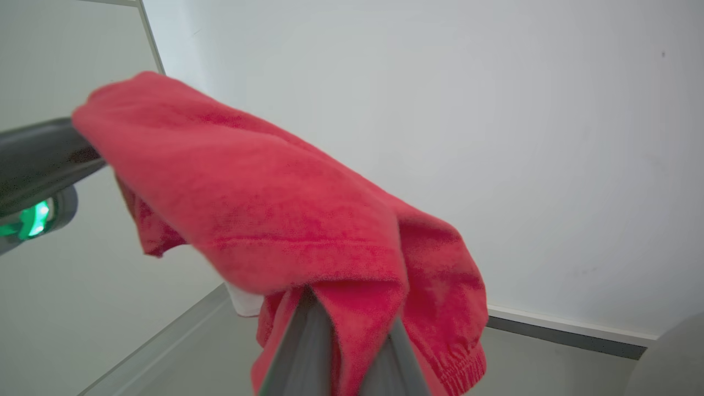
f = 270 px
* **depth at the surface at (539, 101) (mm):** 450
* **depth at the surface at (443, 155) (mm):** 577
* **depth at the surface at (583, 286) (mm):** 539
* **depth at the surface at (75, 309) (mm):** 555
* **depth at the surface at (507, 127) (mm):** 493
